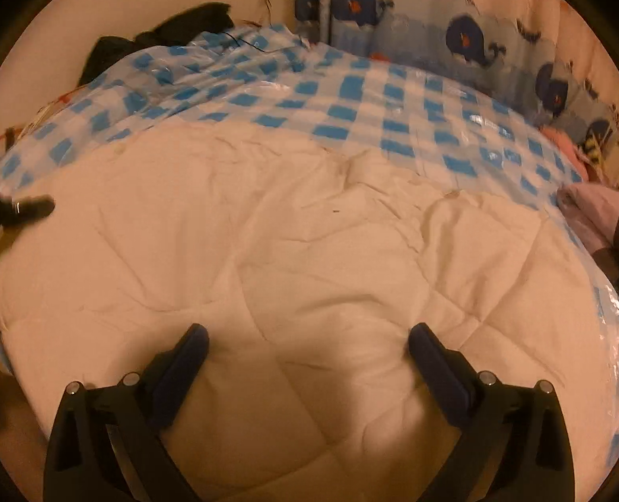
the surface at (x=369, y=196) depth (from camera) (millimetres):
155
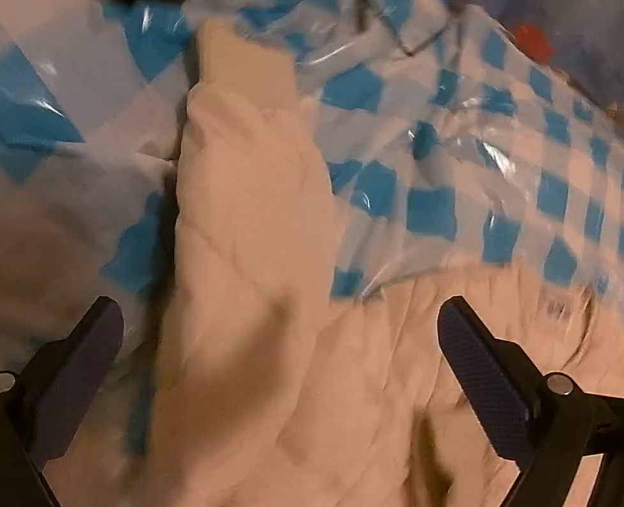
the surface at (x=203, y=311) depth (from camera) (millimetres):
146
